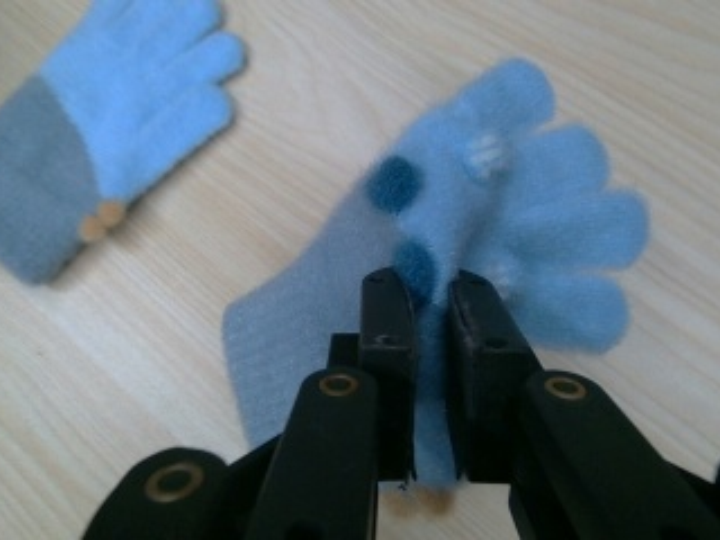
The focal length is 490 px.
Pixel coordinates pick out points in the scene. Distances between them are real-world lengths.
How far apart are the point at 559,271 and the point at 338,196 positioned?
0.109 meters

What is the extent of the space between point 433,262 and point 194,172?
14.8 centimetres

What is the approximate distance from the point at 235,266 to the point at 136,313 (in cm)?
4.2

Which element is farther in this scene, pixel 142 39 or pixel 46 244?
pixel 142 39

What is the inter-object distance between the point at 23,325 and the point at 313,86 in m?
0.150

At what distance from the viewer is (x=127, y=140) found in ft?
0.638

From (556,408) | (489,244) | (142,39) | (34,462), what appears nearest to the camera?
(556,408)

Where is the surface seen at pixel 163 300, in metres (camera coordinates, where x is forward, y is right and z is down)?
(0.193, -0.077, 0.012)

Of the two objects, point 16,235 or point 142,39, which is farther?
point 142,39

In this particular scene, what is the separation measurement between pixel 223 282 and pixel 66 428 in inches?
3.12

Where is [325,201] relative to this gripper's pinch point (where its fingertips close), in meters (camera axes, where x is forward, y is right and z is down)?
(0.084, -0.026, -0.034)

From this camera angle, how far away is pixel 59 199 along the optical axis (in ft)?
0.617

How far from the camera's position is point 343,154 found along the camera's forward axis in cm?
19.9

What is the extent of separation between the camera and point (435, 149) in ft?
0.293

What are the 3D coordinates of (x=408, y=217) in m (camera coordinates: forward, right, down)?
(0.086, 0.009, -0.009)

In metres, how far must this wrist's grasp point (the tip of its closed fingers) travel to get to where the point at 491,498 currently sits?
0.100

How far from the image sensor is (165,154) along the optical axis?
195 mm

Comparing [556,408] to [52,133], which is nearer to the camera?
[556,408]

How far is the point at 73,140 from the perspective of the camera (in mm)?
196

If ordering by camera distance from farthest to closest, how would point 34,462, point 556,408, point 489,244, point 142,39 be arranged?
point 142,39, point 34,462, point 489,244, point 556,408

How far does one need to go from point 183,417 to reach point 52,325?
0.065 metres

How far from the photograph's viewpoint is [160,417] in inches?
7.24

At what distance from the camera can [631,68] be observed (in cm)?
19.7

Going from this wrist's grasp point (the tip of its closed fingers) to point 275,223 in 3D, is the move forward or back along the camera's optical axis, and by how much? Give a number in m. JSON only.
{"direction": "forward", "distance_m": 0.084}

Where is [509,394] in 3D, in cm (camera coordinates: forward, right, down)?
(7.0, 2.2, 1.8)

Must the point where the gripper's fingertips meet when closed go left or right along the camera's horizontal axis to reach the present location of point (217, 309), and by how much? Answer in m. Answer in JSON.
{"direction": "left", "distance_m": 0.067}

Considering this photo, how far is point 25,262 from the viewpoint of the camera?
183 millimetres
